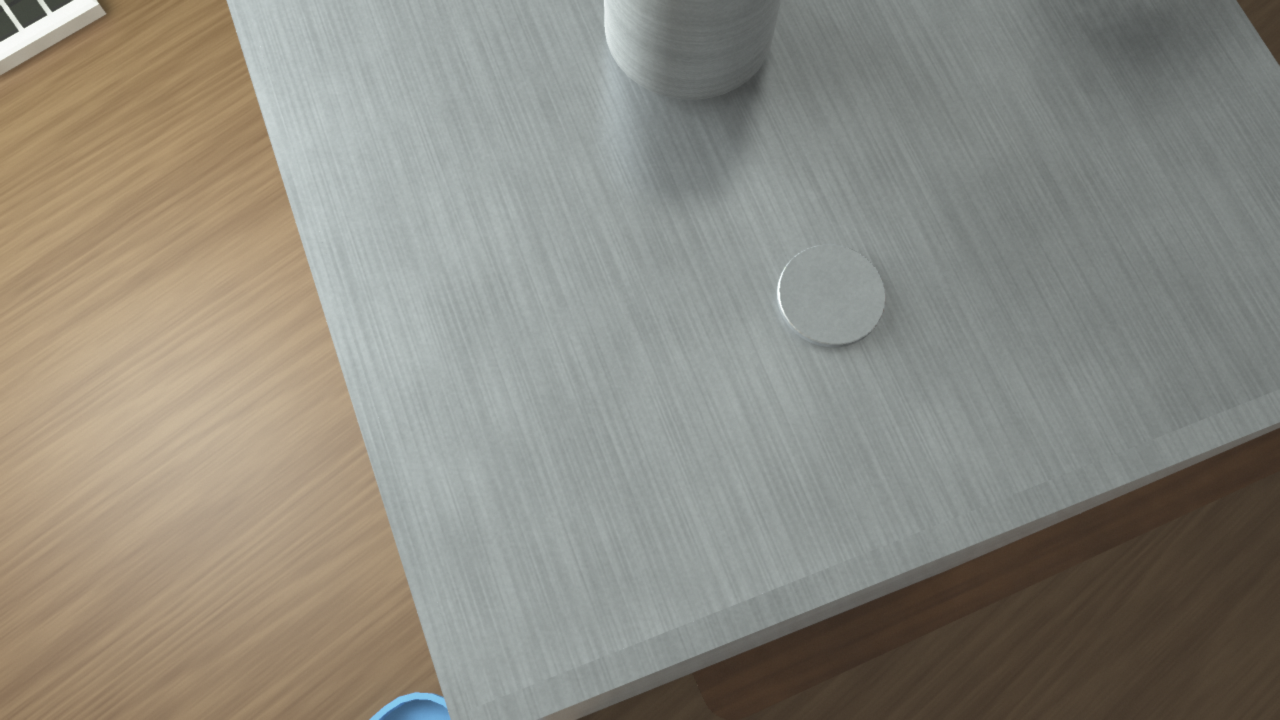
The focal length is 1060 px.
(1) Pick the farther one: the surface at (82, 419) or the coin at pixel (831, 295).
A) the surface at (82, 419)
B) the coin at pixel (831, 295)
Solution: A) the surface at (82, 419)
(2) What distance separates the surface at (5, 275) from the camera?
A) 35.4 cm
B) 60.7 cm
Solution: B) 60.7 cm
(3) Depth of the surface at (822, 425) from the viewer?
A) 21.0 cm
B) 5.3 cm
C) 41.9 cm
D) 10.5 cm
Solution: A) 21.0 cm
(4) The surface at (606, 646) and the surface at (6, 410): how much farther off is the second one?
A) 38.5 cm
B) 7.3 cm
C) 22.2 cm
D) 12.8 cm
Solution: A) 38.5 cm
